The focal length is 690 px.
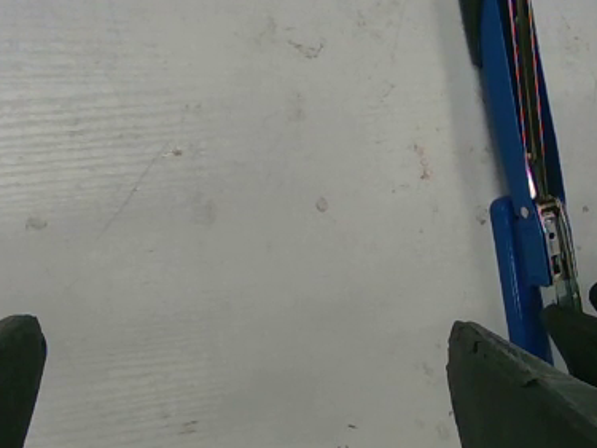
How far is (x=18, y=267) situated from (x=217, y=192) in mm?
97

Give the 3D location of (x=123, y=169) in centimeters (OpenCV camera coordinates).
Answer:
(-8.0, -2.5, 31.3)

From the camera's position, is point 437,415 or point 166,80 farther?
point 437,415

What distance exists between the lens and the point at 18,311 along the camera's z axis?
29.8 cm

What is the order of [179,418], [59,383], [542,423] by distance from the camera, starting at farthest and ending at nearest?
[179,418] > [59,383] > [542,423]

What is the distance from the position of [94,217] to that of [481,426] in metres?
0.23

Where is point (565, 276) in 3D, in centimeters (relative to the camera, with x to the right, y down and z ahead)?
(14.0, 2.8, 36.8)

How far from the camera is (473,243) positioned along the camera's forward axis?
38.3 centimetres

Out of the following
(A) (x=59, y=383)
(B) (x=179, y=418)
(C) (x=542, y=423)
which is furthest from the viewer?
(B) (x=179, y=418)

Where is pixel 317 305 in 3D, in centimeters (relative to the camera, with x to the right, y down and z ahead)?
(0.9, 4.1, 35.0)

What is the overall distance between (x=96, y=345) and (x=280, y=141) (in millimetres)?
131

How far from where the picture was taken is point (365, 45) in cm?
35.5

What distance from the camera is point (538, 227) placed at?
14.30 inches

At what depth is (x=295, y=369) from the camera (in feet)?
1.14

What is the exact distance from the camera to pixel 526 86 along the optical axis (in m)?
0.36

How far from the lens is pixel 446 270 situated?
1.237 feet

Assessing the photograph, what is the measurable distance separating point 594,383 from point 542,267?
6.4cm

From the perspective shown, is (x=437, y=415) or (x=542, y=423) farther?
(x=437, y=415)

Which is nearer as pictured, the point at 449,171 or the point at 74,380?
the point at 74,380

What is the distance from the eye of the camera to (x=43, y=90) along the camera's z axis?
0.30m

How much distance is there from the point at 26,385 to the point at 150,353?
187 mm

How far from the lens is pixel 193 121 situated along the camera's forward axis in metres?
0.32

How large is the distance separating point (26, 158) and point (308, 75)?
13.9cm
